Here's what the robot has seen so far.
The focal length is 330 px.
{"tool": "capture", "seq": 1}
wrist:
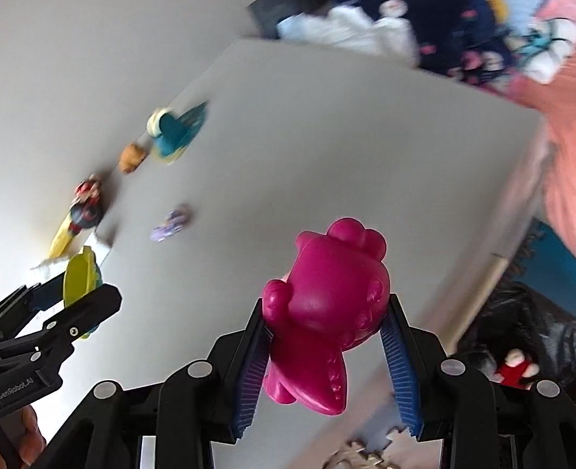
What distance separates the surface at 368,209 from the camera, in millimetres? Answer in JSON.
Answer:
{"result_mm": 253}
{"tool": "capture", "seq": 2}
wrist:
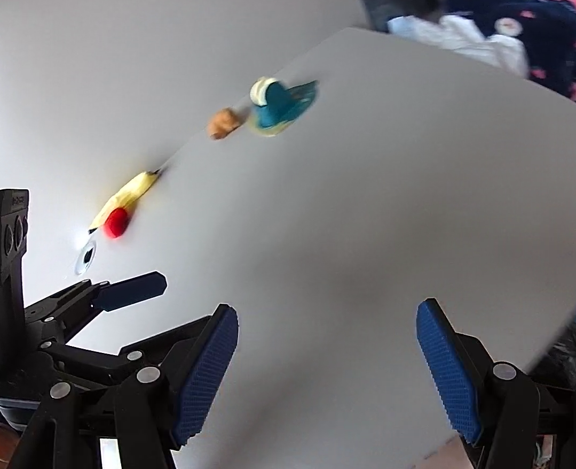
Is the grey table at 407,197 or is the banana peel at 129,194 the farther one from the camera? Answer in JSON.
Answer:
{"result": "banana peel"}
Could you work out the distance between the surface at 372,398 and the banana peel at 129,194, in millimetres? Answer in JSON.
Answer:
{"result_mm": 440}
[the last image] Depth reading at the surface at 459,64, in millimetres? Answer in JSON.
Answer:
{"result_mm": 306}
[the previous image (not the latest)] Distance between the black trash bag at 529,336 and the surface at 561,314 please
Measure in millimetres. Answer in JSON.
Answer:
{"result_mm": 100}
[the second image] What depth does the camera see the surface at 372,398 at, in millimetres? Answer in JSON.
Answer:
{"result_mm": 190}
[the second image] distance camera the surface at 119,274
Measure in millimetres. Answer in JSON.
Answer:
{"result_mm": 402}
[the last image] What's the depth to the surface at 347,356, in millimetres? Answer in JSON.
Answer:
{"result_mm": 213}
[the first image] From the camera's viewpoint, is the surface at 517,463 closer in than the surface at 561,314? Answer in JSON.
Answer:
{"result": true}
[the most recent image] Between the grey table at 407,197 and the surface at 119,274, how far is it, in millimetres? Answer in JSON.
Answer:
{"result_mm": 367}
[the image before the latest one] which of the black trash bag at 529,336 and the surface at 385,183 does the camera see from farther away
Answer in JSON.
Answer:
{"result": "black trash bag at 529,336"}
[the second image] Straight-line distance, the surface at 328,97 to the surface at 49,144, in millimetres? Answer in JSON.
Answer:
{"result_mm": 418}
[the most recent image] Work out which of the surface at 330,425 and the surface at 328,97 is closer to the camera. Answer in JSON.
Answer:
{"result": "surface at 330,425"}
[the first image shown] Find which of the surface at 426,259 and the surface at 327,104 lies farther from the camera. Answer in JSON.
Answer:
{"result": "surface at 327,104"}
